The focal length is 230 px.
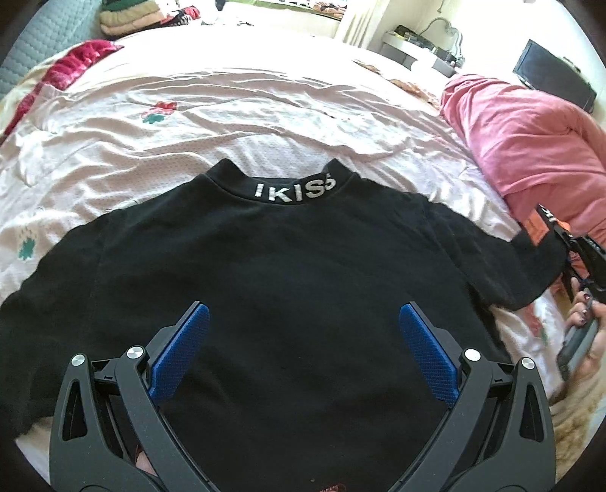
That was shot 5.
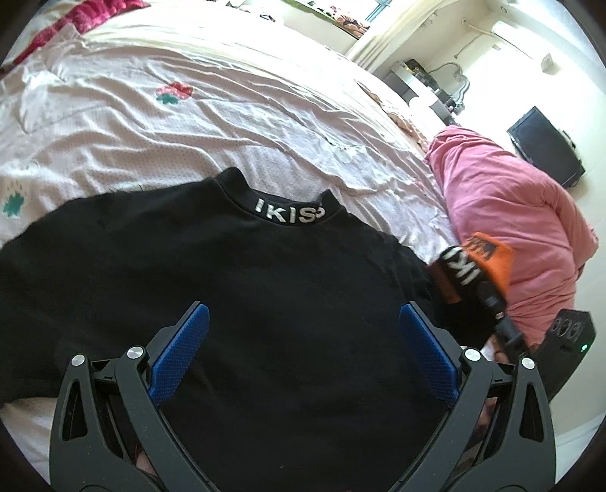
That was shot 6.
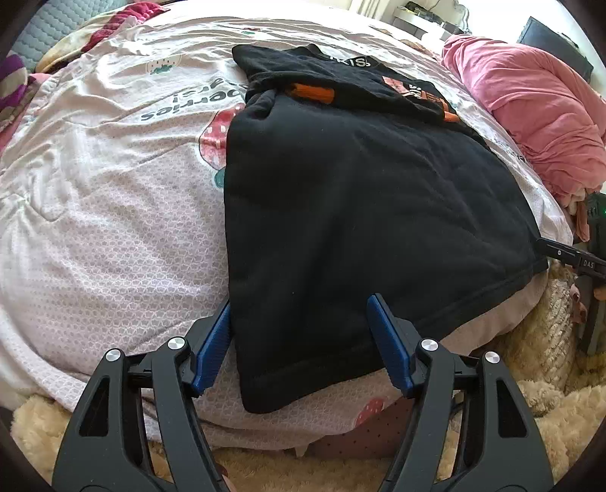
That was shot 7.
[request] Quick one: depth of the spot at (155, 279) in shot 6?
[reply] Around 15.5cm.
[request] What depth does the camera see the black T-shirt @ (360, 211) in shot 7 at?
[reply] Around 14.5cm.
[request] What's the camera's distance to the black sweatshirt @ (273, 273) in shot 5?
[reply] Around 18.8cm.
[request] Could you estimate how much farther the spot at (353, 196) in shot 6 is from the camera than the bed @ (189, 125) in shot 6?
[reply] Around 11.3cm.
